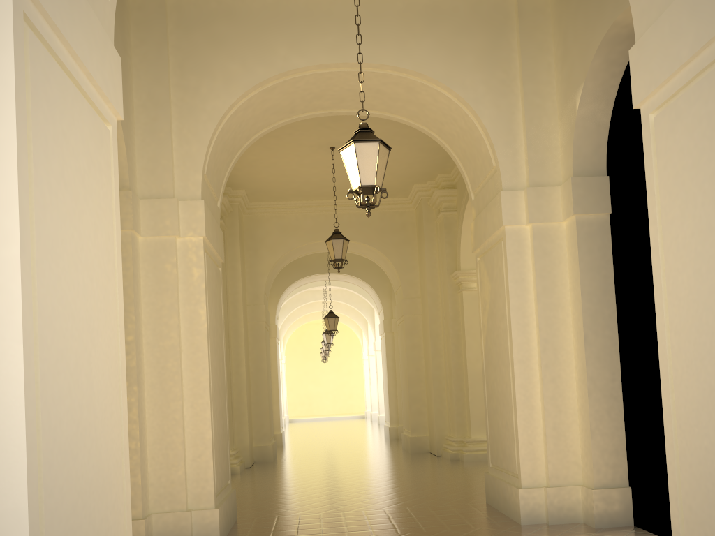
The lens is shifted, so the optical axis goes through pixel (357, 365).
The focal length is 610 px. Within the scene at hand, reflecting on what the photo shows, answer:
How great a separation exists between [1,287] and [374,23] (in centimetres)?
636

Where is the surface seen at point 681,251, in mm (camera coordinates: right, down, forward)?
(2072, -729, 3914)

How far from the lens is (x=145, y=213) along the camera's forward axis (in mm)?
6977

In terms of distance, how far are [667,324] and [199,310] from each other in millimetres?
4941

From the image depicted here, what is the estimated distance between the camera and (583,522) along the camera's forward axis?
7146 mm

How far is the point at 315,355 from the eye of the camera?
139ft

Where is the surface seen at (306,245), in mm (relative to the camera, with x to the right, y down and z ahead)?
(-1327, -3152, 16030)

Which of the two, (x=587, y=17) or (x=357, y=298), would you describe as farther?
(x=357, y=298)

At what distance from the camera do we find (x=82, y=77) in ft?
11.3

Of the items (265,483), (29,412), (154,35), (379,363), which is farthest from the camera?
(379,363)

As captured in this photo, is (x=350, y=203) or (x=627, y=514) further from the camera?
(x=350, y=203)

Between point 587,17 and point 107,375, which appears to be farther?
point 587,17

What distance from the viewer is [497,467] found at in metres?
8.31

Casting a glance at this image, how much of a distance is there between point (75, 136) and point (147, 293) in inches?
149

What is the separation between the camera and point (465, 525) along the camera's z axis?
7.31 metres

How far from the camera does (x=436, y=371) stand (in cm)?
1484

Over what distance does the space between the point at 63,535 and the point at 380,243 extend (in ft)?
45.1

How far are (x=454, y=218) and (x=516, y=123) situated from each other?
6.81 meters

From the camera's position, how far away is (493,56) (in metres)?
7.48

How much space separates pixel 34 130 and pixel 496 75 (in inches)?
242

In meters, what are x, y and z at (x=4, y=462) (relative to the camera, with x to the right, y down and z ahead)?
(-1.48, 0.41, 2.56)

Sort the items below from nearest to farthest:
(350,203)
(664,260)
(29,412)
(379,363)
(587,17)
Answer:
1. (29,412)
2. (664,260)
3. (587,17)
4. (350,203)
5. (379,363)

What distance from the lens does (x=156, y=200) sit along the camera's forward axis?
6.99 metres
